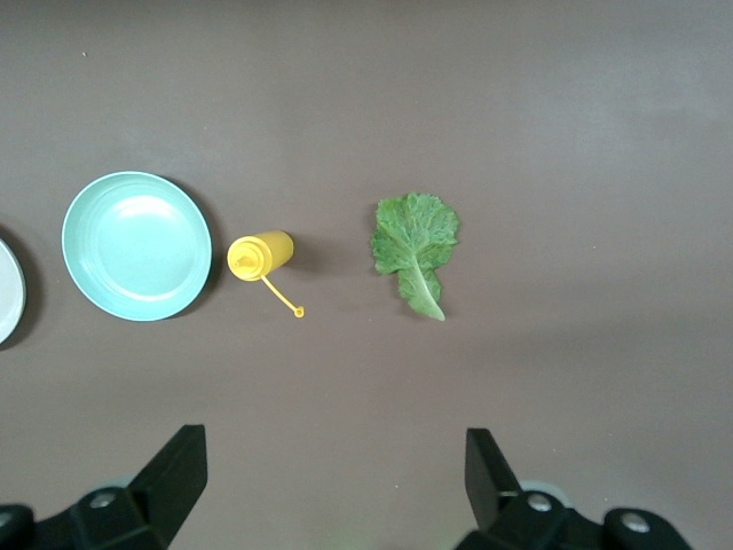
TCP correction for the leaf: Right: 74 millimetres, then up: 59 millimetres
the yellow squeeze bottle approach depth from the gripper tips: 302 millimetres
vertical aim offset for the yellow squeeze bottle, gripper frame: Up: 46 millimetres
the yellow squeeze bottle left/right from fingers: Left: 106 millimetres
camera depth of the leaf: 584 millimetres
